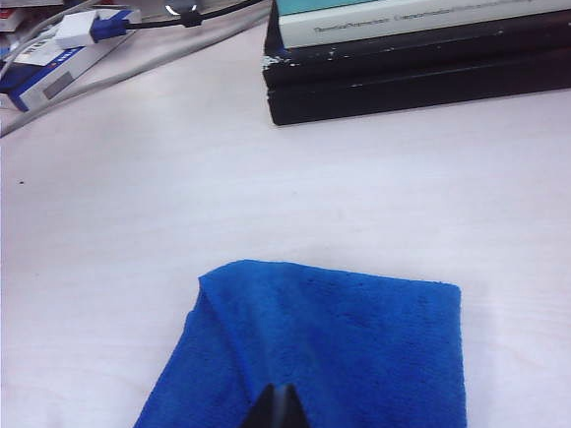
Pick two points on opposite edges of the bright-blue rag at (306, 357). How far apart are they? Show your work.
Real size: about 14.8 cm
Edges: (171, 357), (461, 357)
Size in pixels = 461 - 171 = 290 px
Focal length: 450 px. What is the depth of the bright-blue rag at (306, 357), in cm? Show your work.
Depth = focal length * real size / size in pixels = 450 * 14.8 / 290 = 23.0 cm
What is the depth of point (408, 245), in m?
0.279
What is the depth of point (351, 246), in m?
0.286
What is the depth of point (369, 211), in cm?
30.3
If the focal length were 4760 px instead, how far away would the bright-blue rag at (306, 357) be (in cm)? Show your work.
Depth = focal length * real size / size in pixels = 4760 * 14.8 / 290 = 242.9 cm
